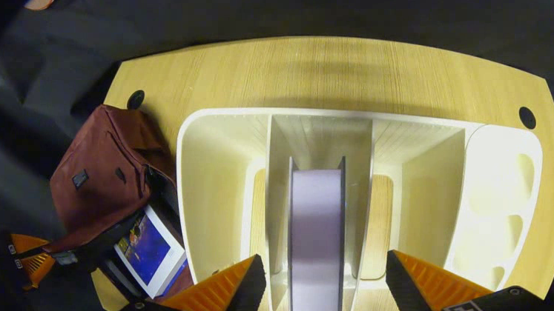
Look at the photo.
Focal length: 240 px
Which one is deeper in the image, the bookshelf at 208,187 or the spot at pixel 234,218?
The spot at pixel 234,218 is deeper.
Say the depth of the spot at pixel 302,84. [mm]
Looks like 377 mm.
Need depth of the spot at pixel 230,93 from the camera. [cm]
40.5 cm from the camera.
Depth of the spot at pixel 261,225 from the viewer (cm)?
34.8 cm from the camera.
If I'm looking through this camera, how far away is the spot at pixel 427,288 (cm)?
Roughly 7.9 cm from the viewpoint.
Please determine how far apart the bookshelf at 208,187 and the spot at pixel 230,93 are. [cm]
I'd say 21.5 cm.
